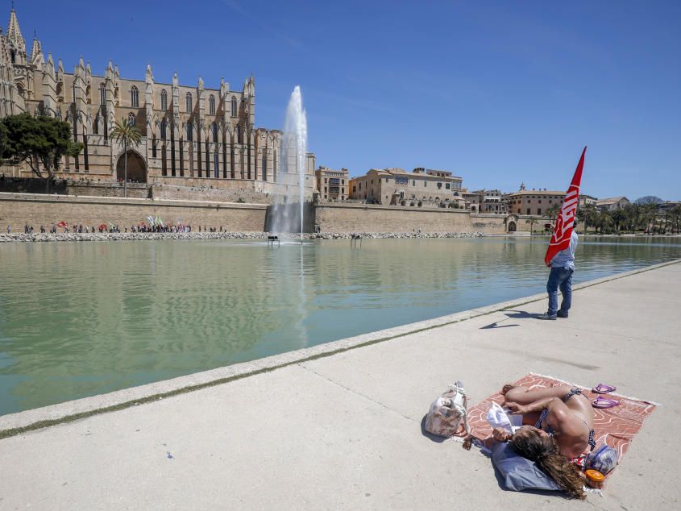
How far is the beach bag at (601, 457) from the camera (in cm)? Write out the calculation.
Opposite edges: (587, 454), (617, 464)
Real size: about 18.3 cm
Size in the image = sqrt((617 - 587)^2 + (464 - 454)^2) = 32 px
Focal length: about 430 px
Distance = focal length * real size / size in the image = 430 * 18.3 / 32 = 245.9 cm
